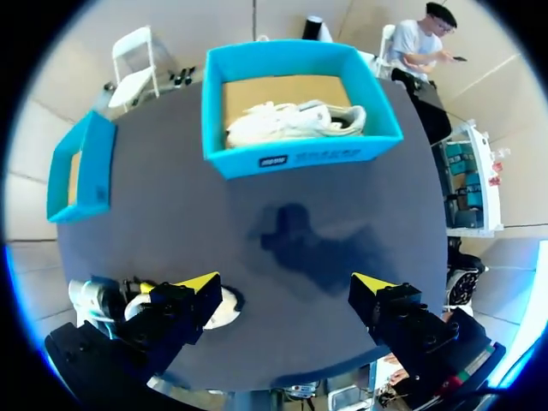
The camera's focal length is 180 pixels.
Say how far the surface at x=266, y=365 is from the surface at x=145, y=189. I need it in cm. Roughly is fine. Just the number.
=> 58
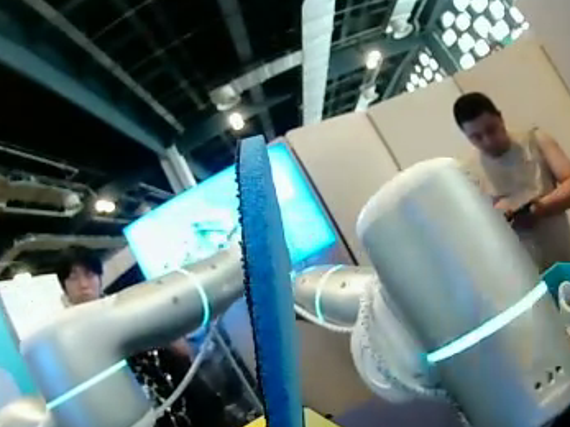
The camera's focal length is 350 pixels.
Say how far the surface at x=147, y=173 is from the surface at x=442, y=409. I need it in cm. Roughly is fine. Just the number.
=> 593
